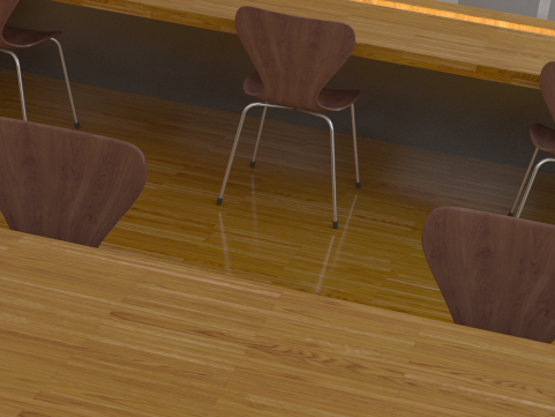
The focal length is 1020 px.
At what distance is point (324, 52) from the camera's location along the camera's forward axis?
321 centimetres

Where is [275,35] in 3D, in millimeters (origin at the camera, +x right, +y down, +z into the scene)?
(-5, -542, 3230)

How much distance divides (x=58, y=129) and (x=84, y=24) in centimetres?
231

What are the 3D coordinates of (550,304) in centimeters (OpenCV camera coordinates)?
(54, 19, 199)

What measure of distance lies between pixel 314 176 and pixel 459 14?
816mm

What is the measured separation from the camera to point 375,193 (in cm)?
372

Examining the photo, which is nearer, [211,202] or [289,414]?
[289,414]

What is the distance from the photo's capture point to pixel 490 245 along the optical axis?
1.99 m

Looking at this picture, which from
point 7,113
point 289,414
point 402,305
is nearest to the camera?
point 289,414

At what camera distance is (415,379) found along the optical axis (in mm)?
1608

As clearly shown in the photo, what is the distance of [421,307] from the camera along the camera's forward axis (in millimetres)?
3005

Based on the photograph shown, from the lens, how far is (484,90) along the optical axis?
400 cm

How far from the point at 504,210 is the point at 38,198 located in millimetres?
1960

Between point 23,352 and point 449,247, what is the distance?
0.84 meters

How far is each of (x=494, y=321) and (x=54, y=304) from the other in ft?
2.81

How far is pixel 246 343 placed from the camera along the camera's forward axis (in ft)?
5.47

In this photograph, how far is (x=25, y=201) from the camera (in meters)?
2.25

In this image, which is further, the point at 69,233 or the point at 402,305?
the point at 402,305

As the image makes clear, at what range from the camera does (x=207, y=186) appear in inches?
144

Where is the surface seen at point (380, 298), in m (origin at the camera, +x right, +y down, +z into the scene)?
(0.31, 0.27, 3.03)

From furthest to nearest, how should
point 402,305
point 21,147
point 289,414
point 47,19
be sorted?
point 47,19, point 402,305, point 21,147, point 289,414

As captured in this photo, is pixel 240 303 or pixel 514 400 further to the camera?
pixel 240 303

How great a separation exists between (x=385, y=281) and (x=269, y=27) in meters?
0.87
